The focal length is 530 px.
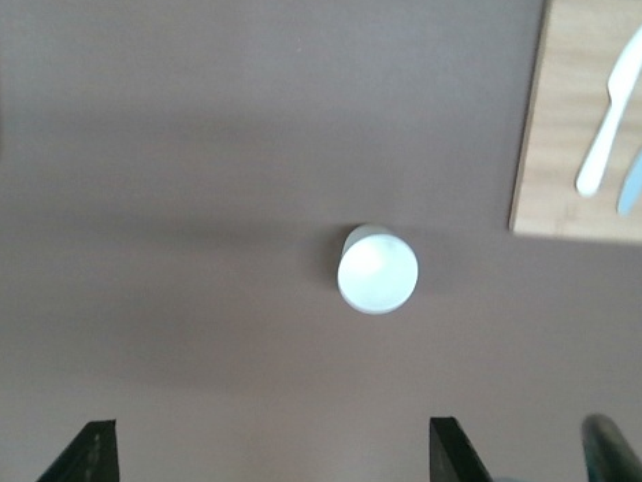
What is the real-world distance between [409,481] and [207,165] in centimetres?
46.3

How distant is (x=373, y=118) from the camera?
1.784ft

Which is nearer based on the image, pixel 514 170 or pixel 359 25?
pixel 359 25

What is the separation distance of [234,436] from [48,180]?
1.212 ft

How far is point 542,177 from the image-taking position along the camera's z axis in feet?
1.810

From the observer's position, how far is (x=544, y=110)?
53.3 centimetres

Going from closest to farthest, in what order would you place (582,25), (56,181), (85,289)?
1. (582,25)
2. (56,181)
3. (85,289)

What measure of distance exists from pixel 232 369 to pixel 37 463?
28.8 centimetres

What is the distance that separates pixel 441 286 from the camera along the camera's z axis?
598mm

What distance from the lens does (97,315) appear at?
60.3cm

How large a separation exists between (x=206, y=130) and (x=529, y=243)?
14.48 inches

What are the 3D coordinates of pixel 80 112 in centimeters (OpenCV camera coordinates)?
(-24.9, -13.3, 53.8)

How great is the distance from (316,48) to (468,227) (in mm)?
248

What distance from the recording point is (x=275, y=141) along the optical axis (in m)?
0.550

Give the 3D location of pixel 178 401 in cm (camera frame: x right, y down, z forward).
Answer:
(-17.2, 19.4, 63.7)

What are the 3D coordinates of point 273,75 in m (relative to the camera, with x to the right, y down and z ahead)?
(-0.048, -0.167, 0.530)

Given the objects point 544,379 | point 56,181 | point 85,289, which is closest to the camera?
point 56,181

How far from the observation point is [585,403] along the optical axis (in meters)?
0.642

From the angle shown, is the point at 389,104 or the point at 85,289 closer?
the point at 389,104

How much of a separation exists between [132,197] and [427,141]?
1.048 feet

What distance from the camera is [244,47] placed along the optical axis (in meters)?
0.522

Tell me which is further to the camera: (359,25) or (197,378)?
(197,378)

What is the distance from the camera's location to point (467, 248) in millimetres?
585
